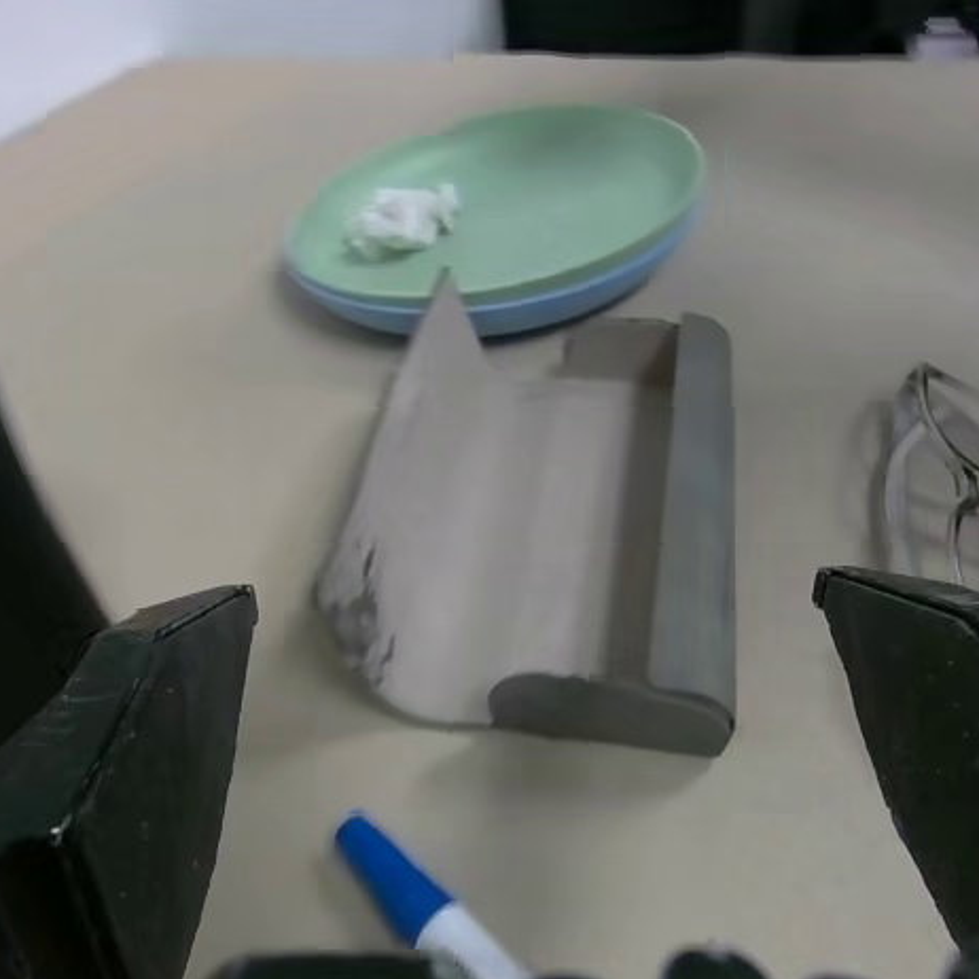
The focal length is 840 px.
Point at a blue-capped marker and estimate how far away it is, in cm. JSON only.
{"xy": [422, 912], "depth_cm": 17.2}
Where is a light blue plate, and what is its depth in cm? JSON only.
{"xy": [573, 301], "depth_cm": 35.1}
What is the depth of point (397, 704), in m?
0.232
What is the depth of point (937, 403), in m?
0.290
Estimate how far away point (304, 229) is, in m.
0.418
